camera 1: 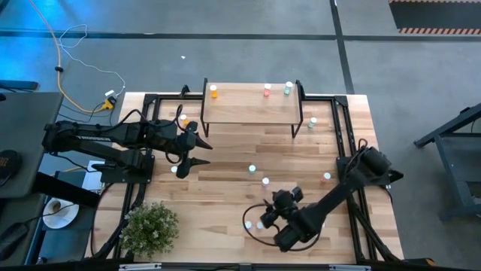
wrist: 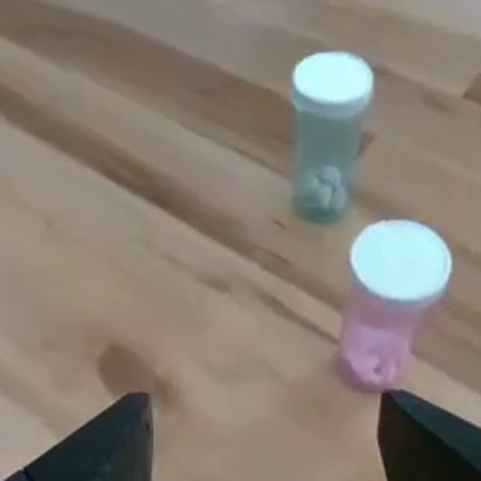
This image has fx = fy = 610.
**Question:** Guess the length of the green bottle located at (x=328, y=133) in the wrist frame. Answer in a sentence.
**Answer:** Physically, the green bottle located at (x=328, y=133) in the wrist frame is about 65 mm in length.

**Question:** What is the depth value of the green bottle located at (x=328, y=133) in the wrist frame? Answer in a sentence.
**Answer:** The camera is separated from the green bottle located at (x=328, y=133) in the wrist frame by 206 mm.

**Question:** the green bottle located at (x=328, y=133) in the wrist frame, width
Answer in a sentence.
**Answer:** Side to side, the width of the green bottle located at (x=328, y=133) in the wrist frame is about 23 mm.

